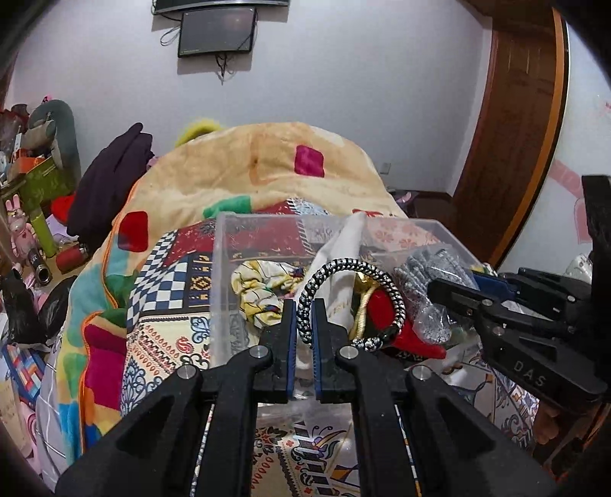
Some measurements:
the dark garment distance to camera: 44.8 cm
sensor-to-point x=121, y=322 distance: 25.3 cm
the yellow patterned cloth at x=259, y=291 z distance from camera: 18.5 cm
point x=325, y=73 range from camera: 110.8 cm
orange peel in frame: false
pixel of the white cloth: x=343, y=242
